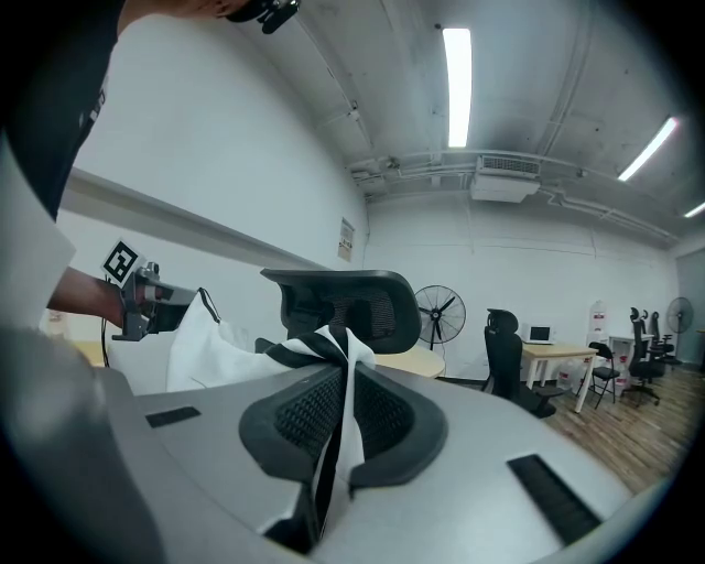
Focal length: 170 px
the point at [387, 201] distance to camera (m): 2.96
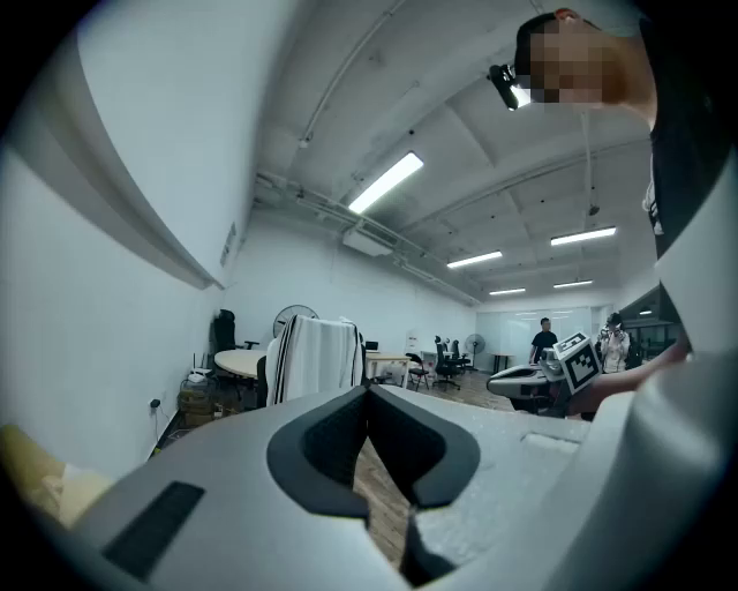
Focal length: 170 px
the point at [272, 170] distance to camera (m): 2.03
